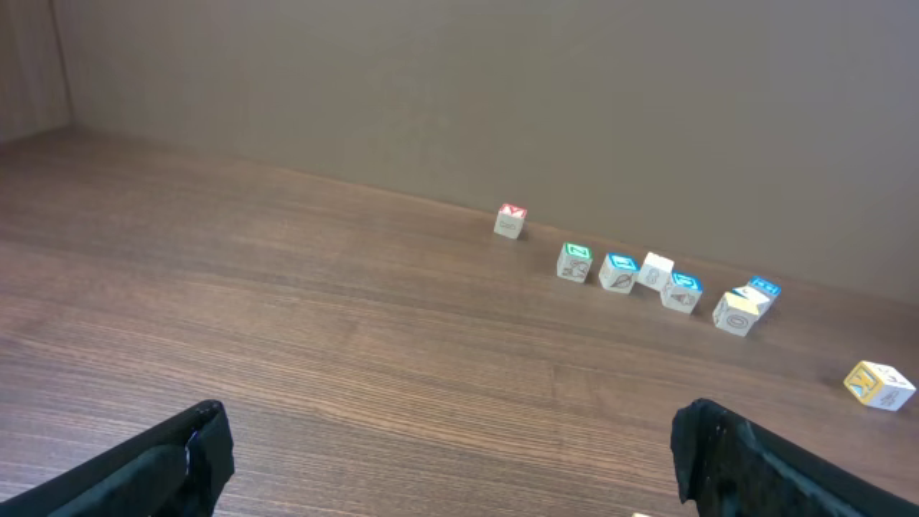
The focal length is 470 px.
Q: how far are the fingertips from the bird block at <572, 267>, in centimetres?
42.8
left or right for the cube at <621, 266>
right
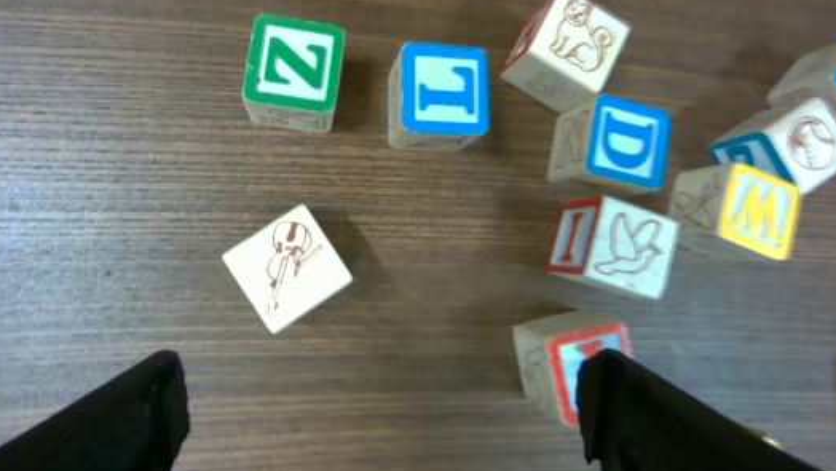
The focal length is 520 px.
Q: how far are the fingertips from the pale block at <559, 339>, in centimetres?
9.6
left or right for the cream cube at <286, 265>
left
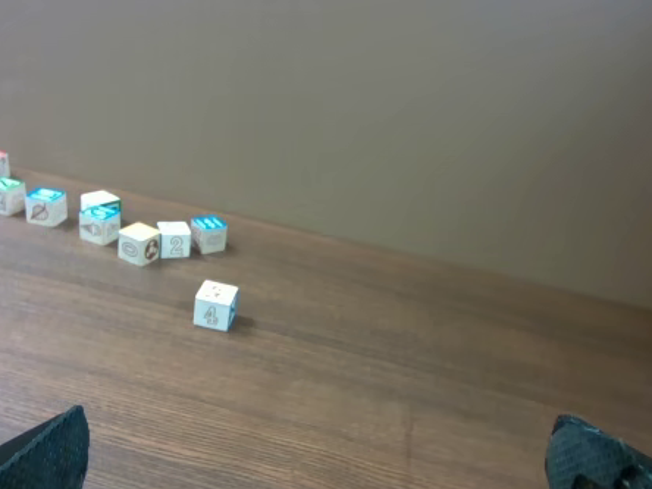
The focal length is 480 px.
Q: how far are the fingertips from the cube at <216, 295>, in centimetres?
31.8
